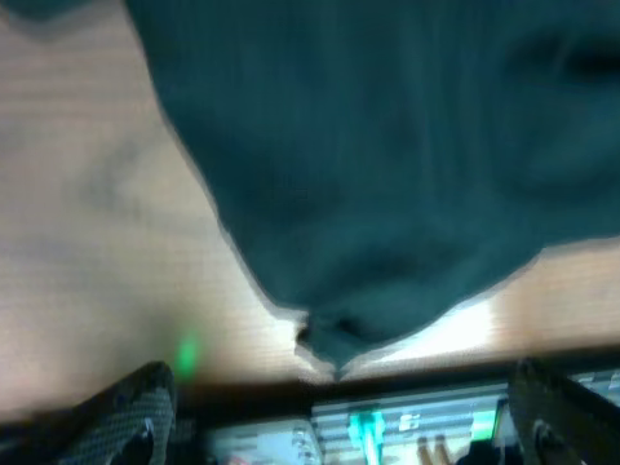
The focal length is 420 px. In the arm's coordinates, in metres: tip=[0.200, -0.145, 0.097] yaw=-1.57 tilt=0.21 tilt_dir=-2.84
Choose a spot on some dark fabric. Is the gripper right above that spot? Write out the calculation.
Dark fabric: pixel (424, 137)
Spot straight below the gripper: (326, 158)
Error right in the image ≈ 0.042 m
Error up in the image ≈ 0.009 m
Image right, in the arm's axes = (cos(yaw), sin(yaw)) = (cos(-1.57), sin(-1.57)) = (0.001, -1.000)
Image up, in the arm's axes = (-sin(yaw), cos(yaw)) = (1.000, 0.001)
Move = error right × image right + error up × image up = 0.042 × (0.001, -1.000) + 0.009 × (1.000, 0.001) = (0.009, -0.042) m
New position = tip + move = (0.200, -0.145) + (0.009, -0.042) = (0.209, -0.187) m
Distance to move = √(0.009² + (-0.042)²) = 0.043 m
Lined up (within 0.02 m)? 0.043 ≥ 0.02, so no
